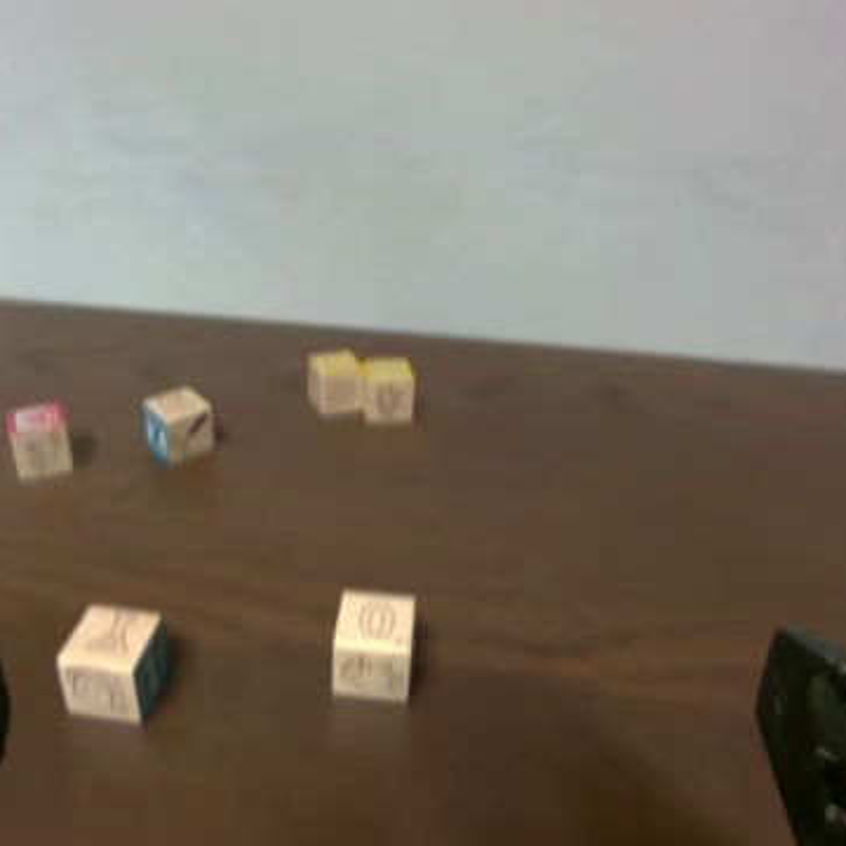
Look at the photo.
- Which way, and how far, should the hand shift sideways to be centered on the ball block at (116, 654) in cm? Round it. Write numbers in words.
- Left by nine centimetres
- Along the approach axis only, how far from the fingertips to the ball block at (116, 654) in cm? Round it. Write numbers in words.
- Fifteen centimetres
